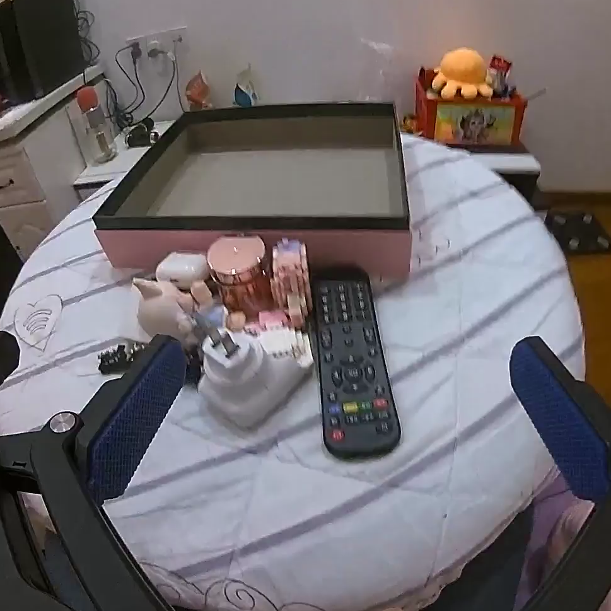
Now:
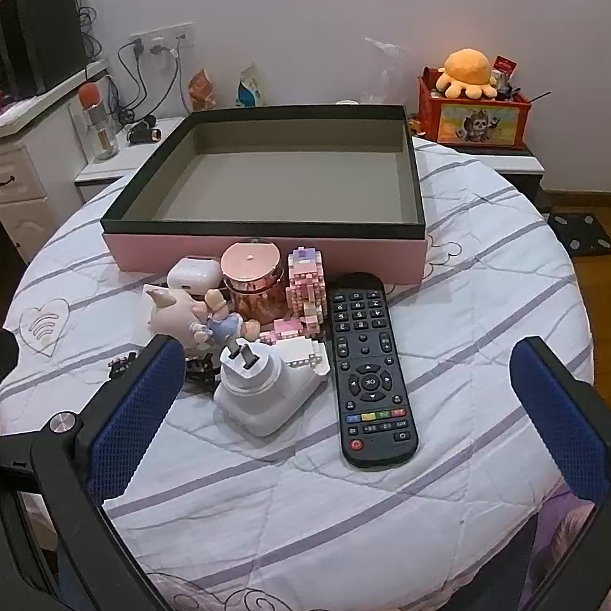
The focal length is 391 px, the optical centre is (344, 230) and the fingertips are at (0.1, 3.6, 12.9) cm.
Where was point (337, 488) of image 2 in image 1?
[318, 479]
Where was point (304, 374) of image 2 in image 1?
[288, 365]
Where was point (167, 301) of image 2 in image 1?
[153, 292]
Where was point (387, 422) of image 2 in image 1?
[369, 413]
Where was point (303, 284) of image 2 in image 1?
[286, 276]
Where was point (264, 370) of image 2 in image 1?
[245, 359]
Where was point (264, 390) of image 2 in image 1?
[246, 380]
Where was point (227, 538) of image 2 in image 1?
[208, 529]
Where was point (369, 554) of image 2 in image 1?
[348, 547]
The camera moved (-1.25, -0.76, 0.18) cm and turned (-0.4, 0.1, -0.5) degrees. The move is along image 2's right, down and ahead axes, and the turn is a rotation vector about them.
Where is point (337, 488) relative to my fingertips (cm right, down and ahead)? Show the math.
Match in image 1: (318, 479)
Lens distortion: too large to triangulate
Depth by eye ≈ 18.9 cm
Right of the camera ≈ -0.4 cm
Down from the camera ≈ 14.9 cm
Offset = (right, down, depth) - fingertips = (-0.4, 14.9, 18.9) - (0.1, 3.6, 12.9) = (-0.5, 11.3, 6.0) cm
If I closed now, would that point be between the fingertips? no
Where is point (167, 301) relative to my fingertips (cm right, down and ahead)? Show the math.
Match in image 1: (153, 292)
Lens distortion: too large to triangulate
Depth by eye ≈ 23.3 cm
Right of the camera ≈ -11.6 cm
Down from the camera ≈ 4.6 cm
Offset = (right, down, depth) - fingertips = (-11.6, 4.6, 23.3) - (0.1, 3.6, 12.9) = (-11.7, 1.0, 10.4) cm
If I closed now, would that point be between the fingertips? no
